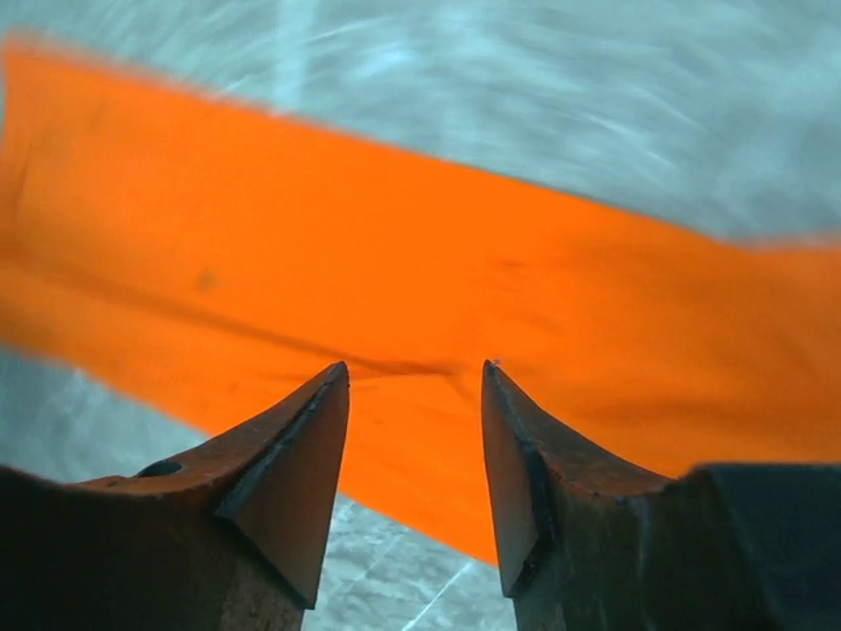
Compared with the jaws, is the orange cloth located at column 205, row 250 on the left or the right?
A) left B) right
A) left
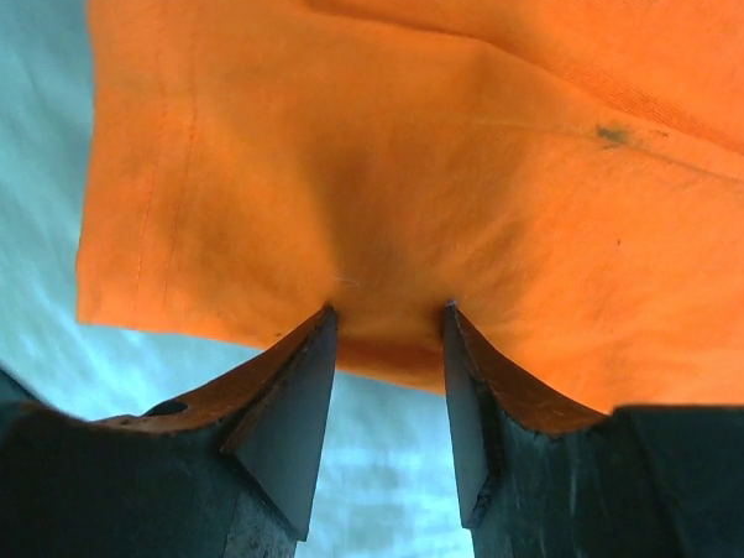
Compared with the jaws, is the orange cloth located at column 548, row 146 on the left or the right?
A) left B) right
B) right
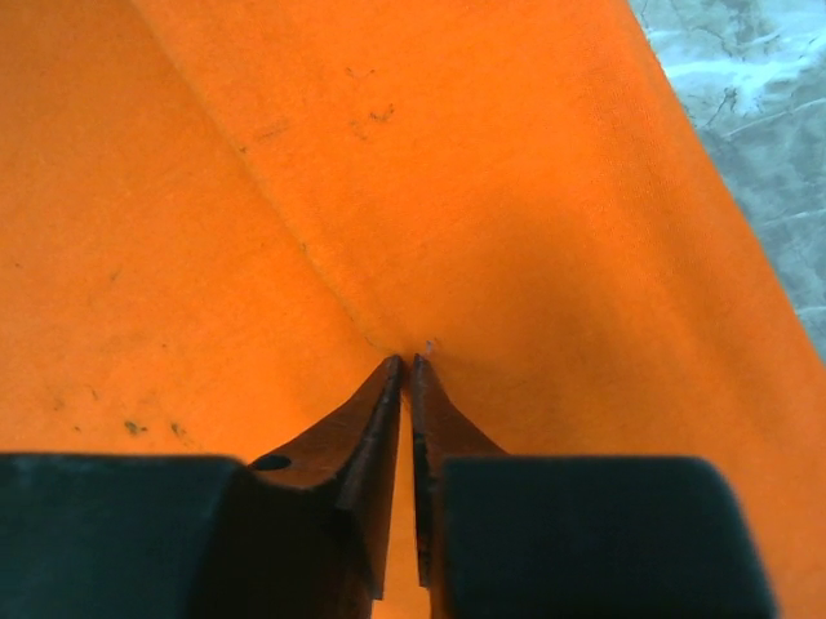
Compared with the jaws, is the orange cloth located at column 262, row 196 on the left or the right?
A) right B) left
B) left
